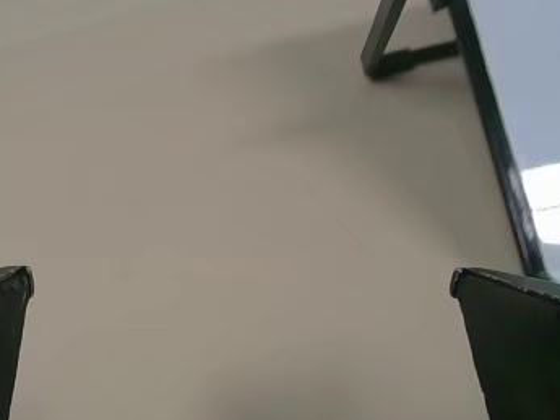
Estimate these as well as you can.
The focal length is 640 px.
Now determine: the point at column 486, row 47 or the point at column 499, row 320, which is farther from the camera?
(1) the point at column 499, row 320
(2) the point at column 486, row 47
2

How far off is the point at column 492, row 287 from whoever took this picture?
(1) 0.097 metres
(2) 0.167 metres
1

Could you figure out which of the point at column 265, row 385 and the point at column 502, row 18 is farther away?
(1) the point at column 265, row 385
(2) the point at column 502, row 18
2

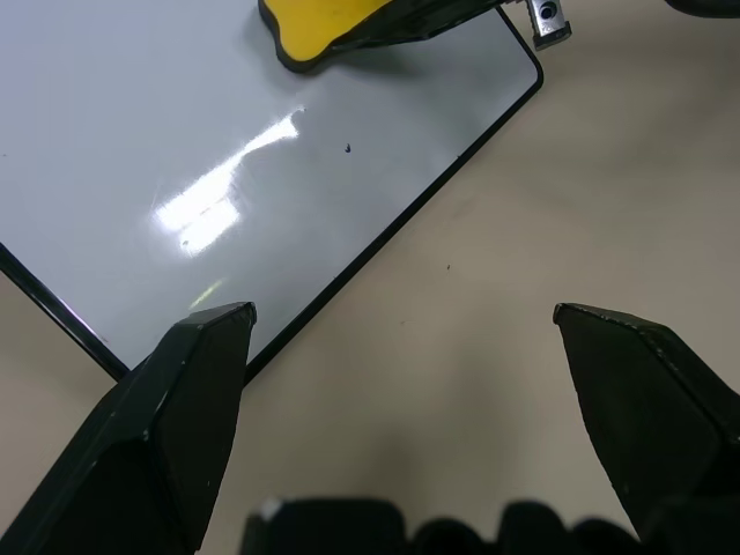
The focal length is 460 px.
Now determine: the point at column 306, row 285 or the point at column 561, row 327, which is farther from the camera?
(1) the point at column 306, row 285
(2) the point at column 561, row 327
1

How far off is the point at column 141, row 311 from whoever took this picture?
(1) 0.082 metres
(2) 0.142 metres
2

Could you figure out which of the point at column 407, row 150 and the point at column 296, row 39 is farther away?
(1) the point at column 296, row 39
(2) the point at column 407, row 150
2

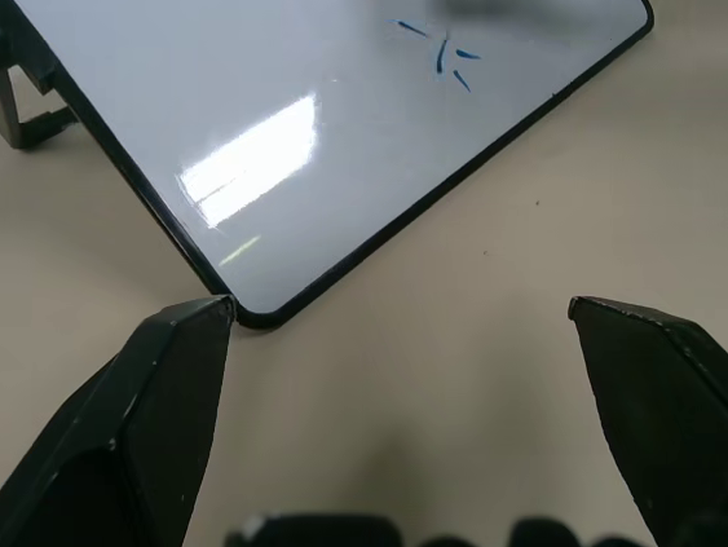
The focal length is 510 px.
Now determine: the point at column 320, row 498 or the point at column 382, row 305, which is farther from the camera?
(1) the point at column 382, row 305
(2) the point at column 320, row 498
1

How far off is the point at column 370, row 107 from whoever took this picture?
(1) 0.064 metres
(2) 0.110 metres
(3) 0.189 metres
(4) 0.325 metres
3

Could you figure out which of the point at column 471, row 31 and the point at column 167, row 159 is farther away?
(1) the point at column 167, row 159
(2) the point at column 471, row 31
2

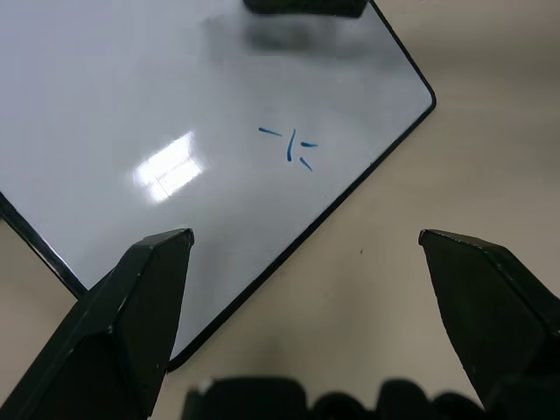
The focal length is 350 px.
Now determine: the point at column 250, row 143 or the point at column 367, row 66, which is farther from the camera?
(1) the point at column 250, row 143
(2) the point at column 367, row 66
2

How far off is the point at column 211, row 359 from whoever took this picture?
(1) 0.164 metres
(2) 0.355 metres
1

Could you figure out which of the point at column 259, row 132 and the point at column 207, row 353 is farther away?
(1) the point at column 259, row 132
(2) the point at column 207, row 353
1

